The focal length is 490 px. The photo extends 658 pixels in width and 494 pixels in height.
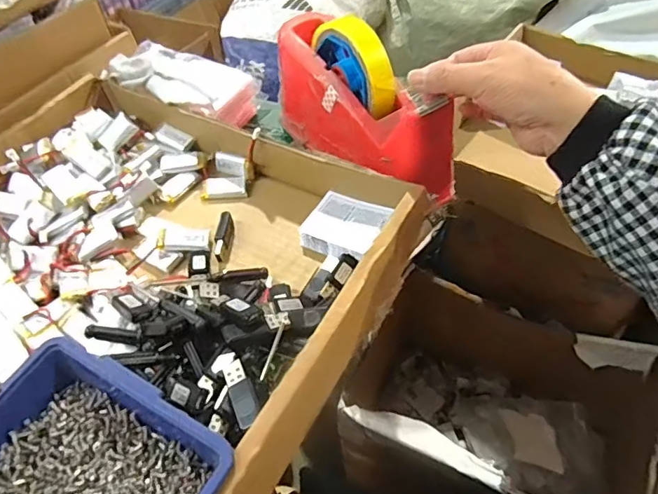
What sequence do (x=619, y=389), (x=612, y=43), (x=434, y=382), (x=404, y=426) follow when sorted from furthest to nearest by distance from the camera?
(x=612, y=43) → (x=434, y=382) → (x=619, y=389) → (x=404, y=426)

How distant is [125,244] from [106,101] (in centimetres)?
19.5

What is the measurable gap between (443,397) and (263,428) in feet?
2.497

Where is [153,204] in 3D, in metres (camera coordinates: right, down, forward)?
(-0.162, -0.040, 0.454)

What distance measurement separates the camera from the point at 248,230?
0.431 m

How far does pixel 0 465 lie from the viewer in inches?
11.09

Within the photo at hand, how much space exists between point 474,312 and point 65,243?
703 mm

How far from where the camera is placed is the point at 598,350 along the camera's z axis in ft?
2.463

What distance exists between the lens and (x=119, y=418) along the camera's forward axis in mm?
297

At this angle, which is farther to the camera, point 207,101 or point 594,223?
point 207,101

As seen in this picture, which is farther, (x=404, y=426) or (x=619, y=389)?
(x=619, y=389)

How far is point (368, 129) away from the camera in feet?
1.312

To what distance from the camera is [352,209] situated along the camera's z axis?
41.3 cm

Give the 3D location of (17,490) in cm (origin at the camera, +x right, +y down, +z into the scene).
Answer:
(-17.2, 13.4, 27.8)

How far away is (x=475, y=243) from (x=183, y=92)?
1.797 ft

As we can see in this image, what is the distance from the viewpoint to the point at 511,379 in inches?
37.33

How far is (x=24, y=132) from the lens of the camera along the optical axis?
0.461 metres

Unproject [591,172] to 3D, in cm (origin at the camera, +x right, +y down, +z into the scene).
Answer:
(15.8, -4.5, 29.3)

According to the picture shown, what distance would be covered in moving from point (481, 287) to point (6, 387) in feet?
2.594

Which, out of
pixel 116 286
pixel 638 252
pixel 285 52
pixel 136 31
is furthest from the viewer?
pixel 136 31

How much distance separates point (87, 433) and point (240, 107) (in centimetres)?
33.5

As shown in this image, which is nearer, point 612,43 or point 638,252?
point 638,252

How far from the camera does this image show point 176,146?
18.85 inches
